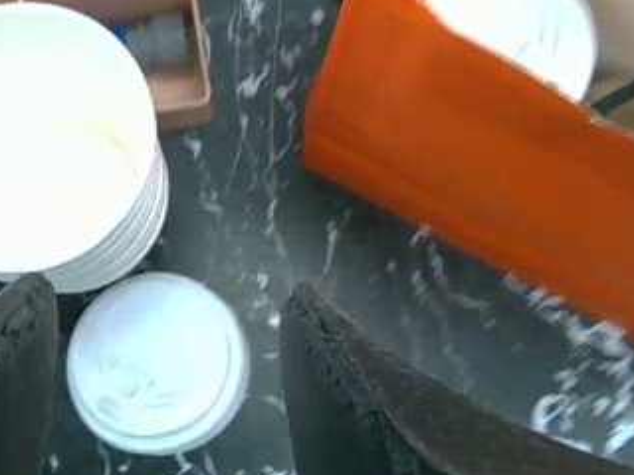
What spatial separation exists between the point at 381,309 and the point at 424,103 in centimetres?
20.3

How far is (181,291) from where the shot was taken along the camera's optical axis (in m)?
0.427

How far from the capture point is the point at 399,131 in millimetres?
333

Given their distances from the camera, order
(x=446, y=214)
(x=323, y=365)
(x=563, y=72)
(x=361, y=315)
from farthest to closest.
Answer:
(x=361, y=315) > (x=446, y=214) > (x=563, y=72) > (x=323, y=365)

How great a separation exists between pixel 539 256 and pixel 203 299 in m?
0.159

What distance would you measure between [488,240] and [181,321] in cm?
15.3

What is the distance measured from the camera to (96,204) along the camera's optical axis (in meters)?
0.257

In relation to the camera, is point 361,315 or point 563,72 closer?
point 563,72

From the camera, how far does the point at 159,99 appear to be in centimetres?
47.1

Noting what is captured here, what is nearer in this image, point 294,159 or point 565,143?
point 565,143

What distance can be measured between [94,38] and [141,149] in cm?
4.0

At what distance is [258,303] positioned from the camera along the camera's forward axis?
1.532 feet

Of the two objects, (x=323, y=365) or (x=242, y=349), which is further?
(x=242, y=349)

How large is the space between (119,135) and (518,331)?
0.283 metres

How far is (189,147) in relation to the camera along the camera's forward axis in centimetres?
47.5

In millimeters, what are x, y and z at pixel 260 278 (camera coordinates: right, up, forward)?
(-32, -22, 468)

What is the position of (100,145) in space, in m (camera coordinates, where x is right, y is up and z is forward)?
(-0.068, 0.029, 0.260)

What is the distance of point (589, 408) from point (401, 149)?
0.657ft

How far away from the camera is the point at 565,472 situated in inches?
2.91

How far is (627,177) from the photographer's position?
0.249 metres

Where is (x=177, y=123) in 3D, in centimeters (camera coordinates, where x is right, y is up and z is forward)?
(-7.7, 6.2, 46.0)

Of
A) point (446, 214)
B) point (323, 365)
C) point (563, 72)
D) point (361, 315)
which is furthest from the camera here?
point (361, 315)

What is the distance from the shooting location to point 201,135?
18.75 inches
